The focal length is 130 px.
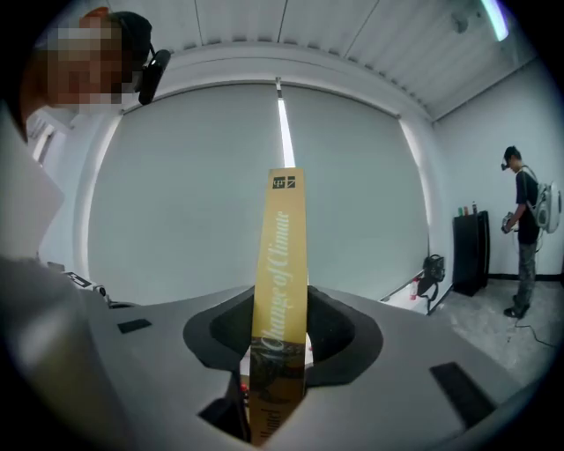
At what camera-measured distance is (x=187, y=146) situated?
2.479 ft

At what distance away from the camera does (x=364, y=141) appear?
102.2cm

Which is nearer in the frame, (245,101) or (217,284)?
(217,284)

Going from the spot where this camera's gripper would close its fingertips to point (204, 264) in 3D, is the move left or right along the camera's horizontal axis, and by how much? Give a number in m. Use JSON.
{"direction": "left", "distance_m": 0.477}

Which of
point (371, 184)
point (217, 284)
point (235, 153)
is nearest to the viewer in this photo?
point (217, 284)

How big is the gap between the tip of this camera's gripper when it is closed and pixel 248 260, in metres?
0.735

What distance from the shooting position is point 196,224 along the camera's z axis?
0.736 meters

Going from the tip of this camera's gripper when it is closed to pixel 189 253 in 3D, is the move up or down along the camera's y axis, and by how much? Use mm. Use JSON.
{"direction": "down", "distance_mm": 132}

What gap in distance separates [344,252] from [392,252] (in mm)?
552

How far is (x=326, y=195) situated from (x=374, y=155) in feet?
2.385

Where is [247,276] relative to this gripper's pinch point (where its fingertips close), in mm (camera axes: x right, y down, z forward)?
(-222, 275, 671)

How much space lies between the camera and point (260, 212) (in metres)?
0.830

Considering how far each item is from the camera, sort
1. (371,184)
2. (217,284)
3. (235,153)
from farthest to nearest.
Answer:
(371,184), (235,153), (217,284)

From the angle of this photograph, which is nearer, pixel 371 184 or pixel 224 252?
pixel 224 252

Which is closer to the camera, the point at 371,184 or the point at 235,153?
the point at 235,153

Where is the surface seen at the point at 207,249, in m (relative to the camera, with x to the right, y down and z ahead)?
(-0.466, 0.162, 0.739)

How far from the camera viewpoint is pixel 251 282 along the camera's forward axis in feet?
2.587

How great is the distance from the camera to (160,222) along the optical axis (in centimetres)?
68.3

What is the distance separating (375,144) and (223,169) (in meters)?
1.394

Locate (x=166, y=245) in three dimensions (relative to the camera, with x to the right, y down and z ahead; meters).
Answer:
(-0.742, 0.141, 0.681)

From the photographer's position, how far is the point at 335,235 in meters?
0.864

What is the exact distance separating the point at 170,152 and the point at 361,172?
4.849 ft

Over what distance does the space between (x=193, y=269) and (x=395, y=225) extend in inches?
63.31

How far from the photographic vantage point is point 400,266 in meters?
0.990

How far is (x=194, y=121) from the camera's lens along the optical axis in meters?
0.776

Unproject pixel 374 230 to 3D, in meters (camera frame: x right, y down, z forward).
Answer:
(0.708, 0.057, 0.941)

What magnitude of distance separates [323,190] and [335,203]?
0.385 feet
